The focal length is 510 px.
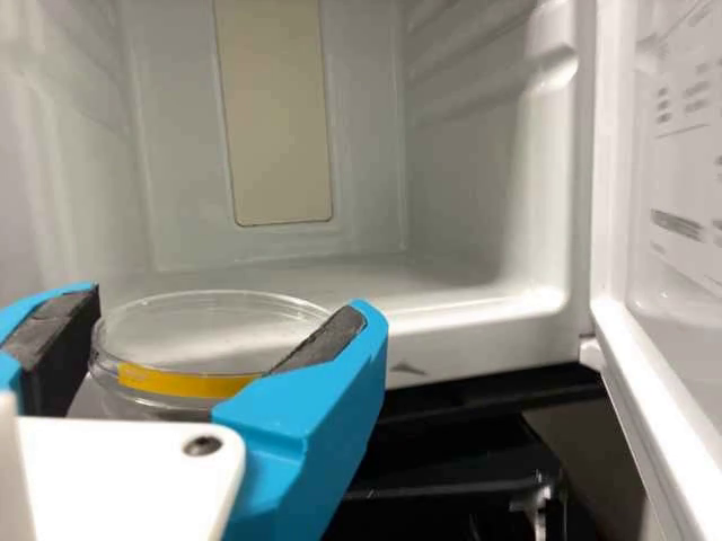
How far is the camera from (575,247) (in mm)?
276

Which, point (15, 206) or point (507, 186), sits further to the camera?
point (507, 186)

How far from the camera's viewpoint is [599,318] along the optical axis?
0.738 ft

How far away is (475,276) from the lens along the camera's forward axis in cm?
37.4

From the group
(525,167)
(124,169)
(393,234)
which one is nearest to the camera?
(525,167)

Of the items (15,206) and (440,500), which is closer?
(15,206)

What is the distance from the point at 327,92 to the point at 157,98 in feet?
0.515

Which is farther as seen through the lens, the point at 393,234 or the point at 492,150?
the point at 393,234

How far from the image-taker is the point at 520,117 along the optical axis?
0.309m

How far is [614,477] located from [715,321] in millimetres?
286

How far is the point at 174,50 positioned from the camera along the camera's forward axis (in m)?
0.459

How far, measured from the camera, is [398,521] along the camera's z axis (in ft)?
0.809

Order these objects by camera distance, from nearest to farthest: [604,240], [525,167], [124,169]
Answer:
[604,240]
[525,167]
[124,169]

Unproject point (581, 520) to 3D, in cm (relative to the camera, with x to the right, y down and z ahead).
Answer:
(16.2, 18.5, 37.6)

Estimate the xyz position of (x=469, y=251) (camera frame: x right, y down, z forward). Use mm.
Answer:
(84, -13, 392)

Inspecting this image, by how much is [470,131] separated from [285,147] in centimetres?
19.8

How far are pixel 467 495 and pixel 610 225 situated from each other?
145 millimetres

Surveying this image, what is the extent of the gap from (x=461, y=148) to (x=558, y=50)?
0.130m

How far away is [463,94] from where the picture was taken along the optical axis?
0.384 m

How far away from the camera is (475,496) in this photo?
0.245m

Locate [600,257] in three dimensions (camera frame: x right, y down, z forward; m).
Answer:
(0.116, -0.005, 0.247)

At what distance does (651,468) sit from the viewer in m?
0.157

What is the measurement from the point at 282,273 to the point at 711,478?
0.402 metres
